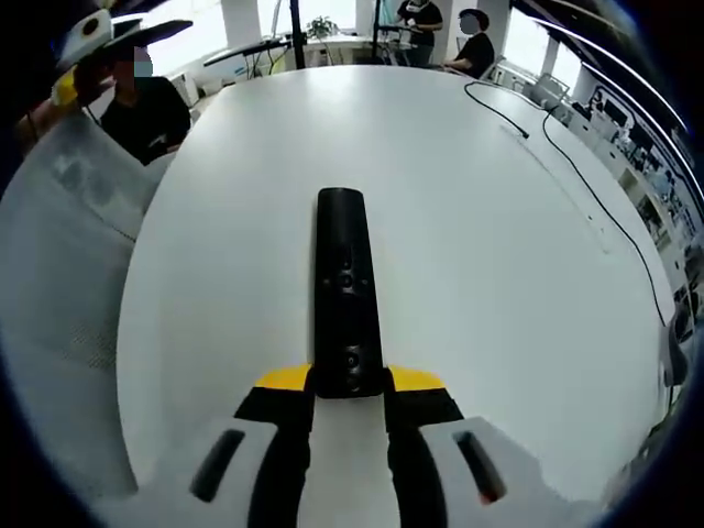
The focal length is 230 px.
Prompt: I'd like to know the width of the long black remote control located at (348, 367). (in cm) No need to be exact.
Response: It measures about 3 centimeters.

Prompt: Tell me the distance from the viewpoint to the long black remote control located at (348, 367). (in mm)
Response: Depth: 110 millimeters.

